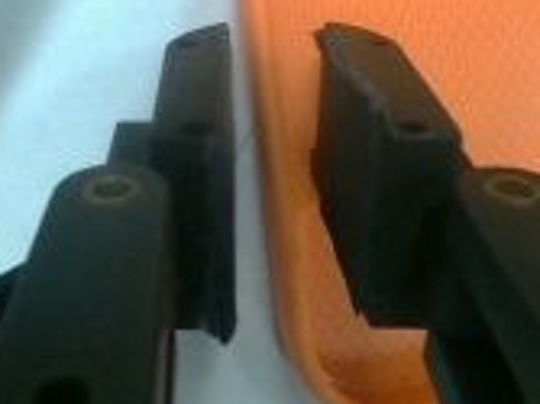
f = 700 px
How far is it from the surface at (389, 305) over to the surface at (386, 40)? 3.5 centimetres
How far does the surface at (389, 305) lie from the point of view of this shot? About 8.4 centimetres.
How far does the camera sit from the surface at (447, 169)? Around 7.6 centimetres.
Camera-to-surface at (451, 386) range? 7.5 centimetres or so.
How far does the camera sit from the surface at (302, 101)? Approximately 10.2 centimetres.
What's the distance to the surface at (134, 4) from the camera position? It's roughly 10.6 centimetres from the lens.
